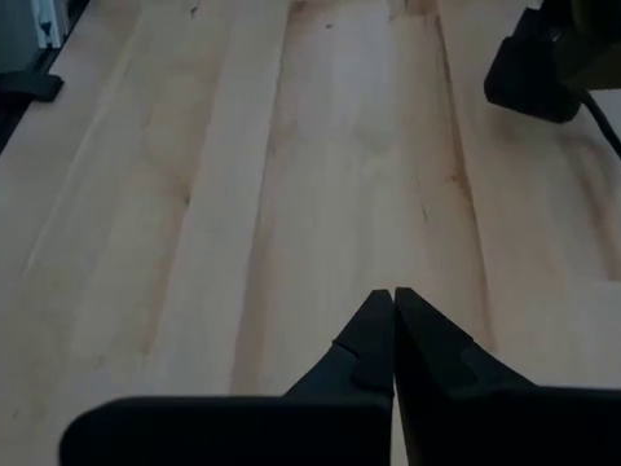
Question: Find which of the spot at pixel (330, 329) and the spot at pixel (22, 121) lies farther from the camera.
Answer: The farther one is the spot at pixel (22, 121).

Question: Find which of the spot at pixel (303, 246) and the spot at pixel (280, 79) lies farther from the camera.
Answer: The farther one is the spot at pixel (280, 79).

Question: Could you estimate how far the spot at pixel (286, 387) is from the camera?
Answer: I'd estimate 21.4 cm.

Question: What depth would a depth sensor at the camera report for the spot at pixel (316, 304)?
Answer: Around 23.6 cm.

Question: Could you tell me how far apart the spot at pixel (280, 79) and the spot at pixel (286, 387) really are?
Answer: About 23.6 cm apart.

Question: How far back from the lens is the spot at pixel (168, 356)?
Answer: I'd estimate 22.9 cm.

